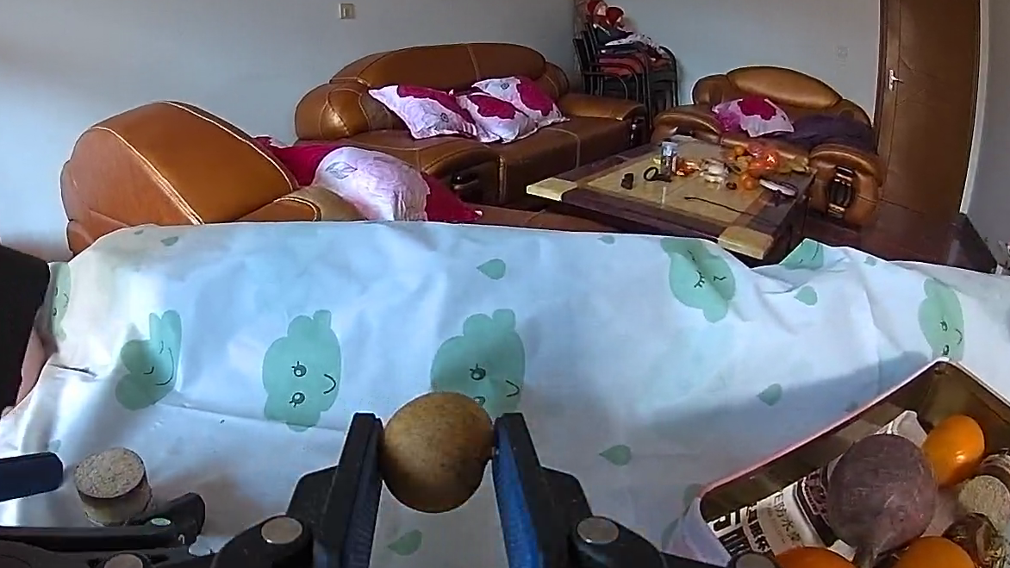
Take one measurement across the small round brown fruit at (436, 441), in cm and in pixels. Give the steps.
True size ≈ 2.7 cm
Edges: (436, 391), (436, 513)
Size in pixels = 513 − 391 = 122 px
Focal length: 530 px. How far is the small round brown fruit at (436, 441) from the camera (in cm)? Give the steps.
Depth = focal length × true size ÷ size in pixels = 530 × 2.7 ÷ 122 = 11.7 cm
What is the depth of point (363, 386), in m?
0.25
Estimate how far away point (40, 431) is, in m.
0.22
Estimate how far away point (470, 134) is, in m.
2.34
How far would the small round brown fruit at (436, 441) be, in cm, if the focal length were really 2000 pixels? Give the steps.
Depth = focal length × true size ÷ size in pixels = 2000 × 2.7 ÷ 122 = 44.3 cm
